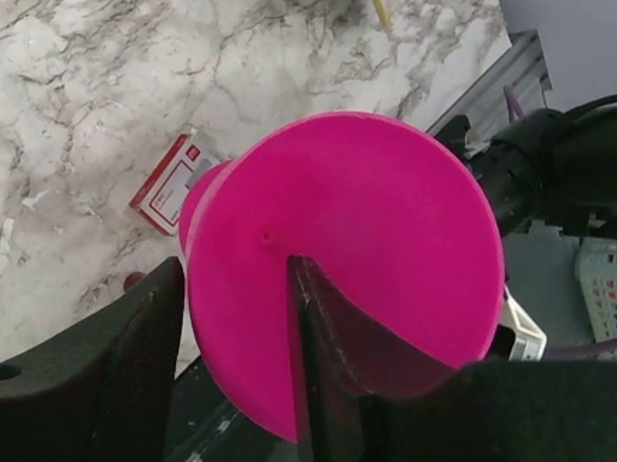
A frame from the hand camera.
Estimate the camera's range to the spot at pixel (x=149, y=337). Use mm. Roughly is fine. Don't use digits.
one hundred six millimetres

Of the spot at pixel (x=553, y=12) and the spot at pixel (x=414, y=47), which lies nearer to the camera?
the spot at pixel (x=414, y=47)

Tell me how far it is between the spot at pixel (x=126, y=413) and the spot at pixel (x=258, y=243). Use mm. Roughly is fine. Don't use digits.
sixty-nine millimetres

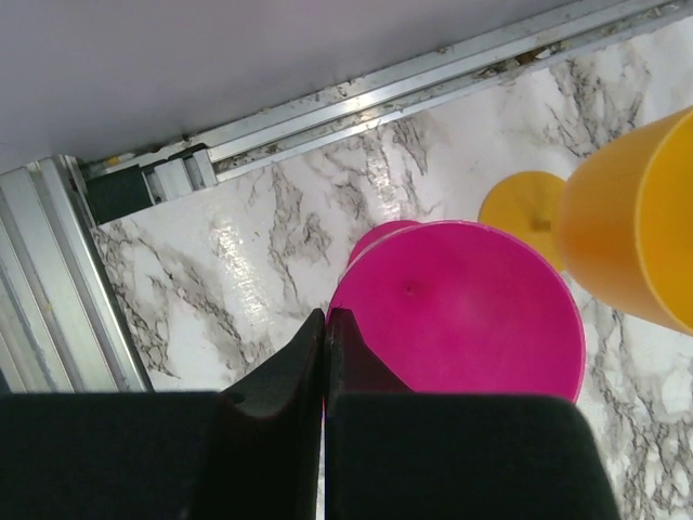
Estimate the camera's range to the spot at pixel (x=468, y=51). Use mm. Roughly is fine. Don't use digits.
three hundred ten millimetres

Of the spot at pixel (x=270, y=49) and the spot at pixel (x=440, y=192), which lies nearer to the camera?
the spot at pixel (x=270, y=49)

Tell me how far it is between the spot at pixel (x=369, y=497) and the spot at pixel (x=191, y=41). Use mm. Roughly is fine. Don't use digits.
two hundred seventeen millimetres

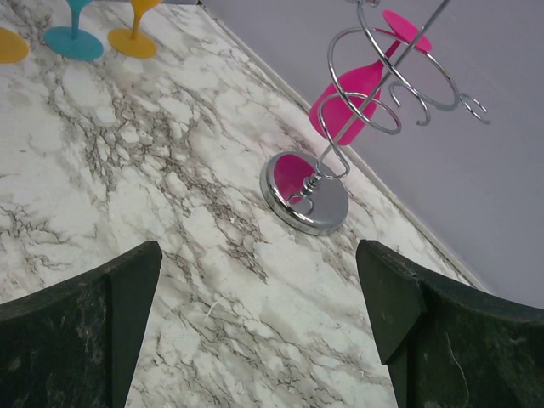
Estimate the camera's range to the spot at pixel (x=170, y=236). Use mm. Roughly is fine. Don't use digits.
three hundred seventy-six millimetres

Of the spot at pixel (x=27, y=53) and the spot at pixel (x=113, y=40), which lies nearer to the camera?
the spot at pixel (x=27, y=53)

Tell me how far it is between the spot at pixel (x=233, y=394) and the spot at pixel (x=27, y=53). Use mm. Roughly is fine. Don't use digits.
four hundred eighty-six millimetres

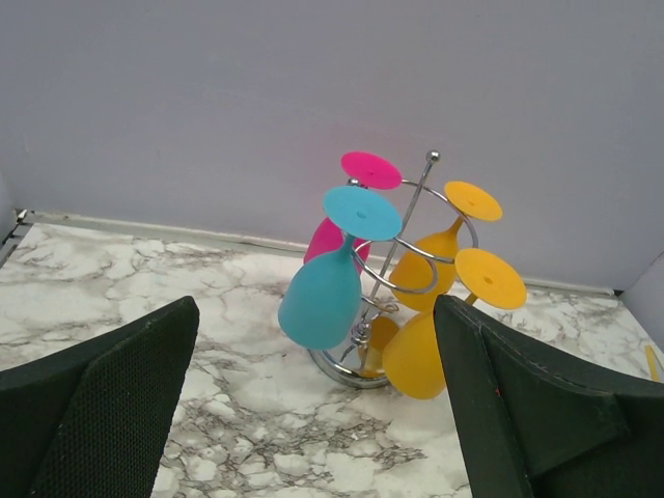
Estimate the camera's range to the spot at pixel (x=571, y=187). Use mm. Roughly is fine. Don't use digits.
seven hundred two millimetres

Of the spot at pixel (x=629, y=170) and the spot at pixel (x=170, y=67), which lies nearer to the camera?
the spot at pixel (x=170, y=67)

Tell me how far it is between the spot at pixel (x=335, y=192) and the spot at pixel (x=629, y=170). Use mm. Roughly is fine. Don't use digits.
five hundred ninety-nine millimetres

